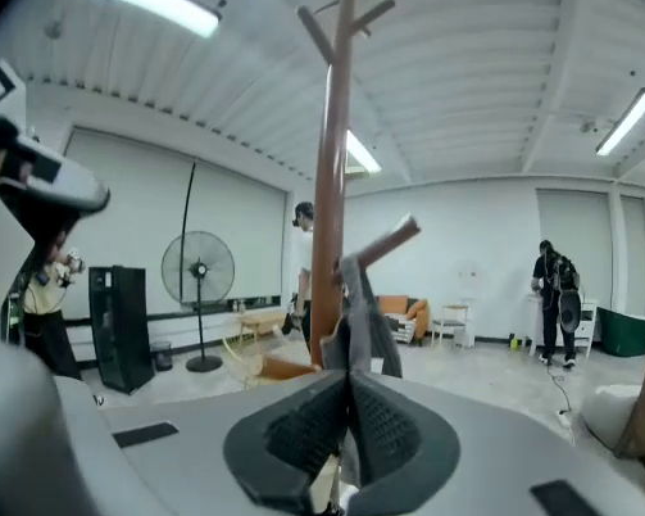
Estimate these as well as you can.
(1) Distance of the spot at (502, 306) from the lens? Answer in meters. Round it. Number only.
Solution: 2.6
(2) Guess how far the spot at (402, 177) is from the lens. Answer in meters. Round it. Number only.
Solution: 3.9
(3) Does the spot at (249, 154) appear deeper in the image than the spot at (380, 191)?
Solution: No
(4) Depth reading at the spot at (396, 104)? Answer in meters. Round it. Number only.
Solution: 2.1
